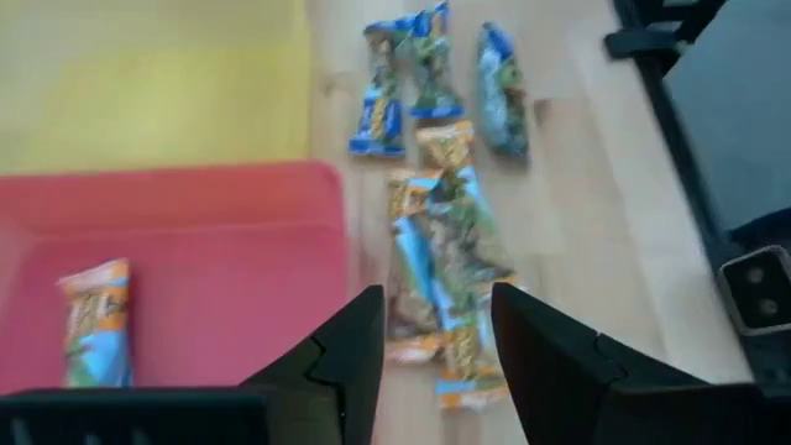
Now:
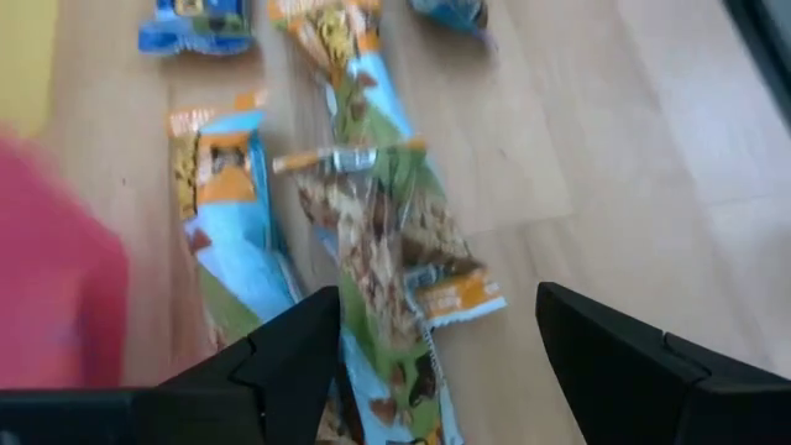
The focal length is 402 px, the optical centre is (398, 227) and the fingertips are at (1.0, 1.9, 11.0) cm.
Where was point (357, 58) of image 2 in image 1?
[463, 168]
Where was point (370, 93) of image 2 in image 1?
[467, 185]
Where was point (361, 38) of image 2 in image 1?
[463, 157]
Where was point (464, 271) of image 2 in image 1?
[504, 274]
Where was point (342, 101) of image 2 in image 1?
[452, 186]
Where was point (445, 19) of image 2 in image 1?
[505, 149]
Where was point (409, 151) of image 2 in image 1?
[482, 212]
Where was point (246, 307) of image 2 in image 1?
[408, 266]
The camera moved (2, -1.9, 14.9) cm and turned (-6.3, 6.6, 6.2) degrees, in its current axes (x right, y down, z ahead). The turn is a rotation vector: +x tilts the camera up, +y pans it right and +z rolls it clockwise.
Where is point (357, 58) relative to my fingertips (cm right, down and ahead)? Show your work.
Match in image 1: (463, 168)
Lens distortion: small
With the camera's turn undone = (463, 168) rotated by (6.3, -6.6, -6.2) degrees = (408, 119)
Shift in y = 119 - 58 = 61 px
Pixels from centre = 119 - 227 = -108 px
Depth = (focal length * move down - pixels from centre * move ahead) / shift = (402 * (-1.9) - (-108) * 14.9) / 61 = (-763.8 - (-1609.2)) / 61 = 845.4 / 61 = 13.9 cm
Right of the camera = (x - centre x) * depth / focal length = (357 - 398) * 13.9 / 402 = -1.4 cm
Down from the camera = (y - centre y) * depth / focal length = (58 - 227) * 13.9 / 402 = -5.8 cm
Offset = (right, down, depth) - fingertips = (-1.4, -5.8, 13.9) - (1.0, 1.9, 11.0) = (-2.4, -7.7, 2.9) cm
If I closed now, would that point be between the fingertips? no
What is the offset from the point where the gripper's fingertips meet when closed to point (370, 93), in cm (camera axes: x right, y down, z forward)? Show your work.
Match in image 1: (467, 185)
Lens distortion: small
With the camera's turn undone = (467, 185) rotated by (6.3, -6.6, -6.2) degrees = (414, 136)
Shift in x = 414 - 370 = 44 px
Pixels from centre = 414 - 398 = 16 px
Depth = (focal length * move right - pixels from centre * move ahead) / shift = (402 * 2 - 16 * 14.9) / 44 = (804 - 238.4) / 44 = 565.6 / 44 = 12.9 cm
Right of the camera = (x - centre x) * depth / focal length = (370 - 398) * 12.9 / 402 = -0.9 cm
Down from the camera = (y - centre y) * depth / focal length = (93 - 227) * 12.9 / 402 = -4.3 cm
Offset = (right, down, depth) - fingertips = (-0.9, -4.3, 12.9) - (1.0, 1.9, 11.0) = (-1.9, -6.2, 1.9) cm
If I closed now, would that point be between the fingertips? no
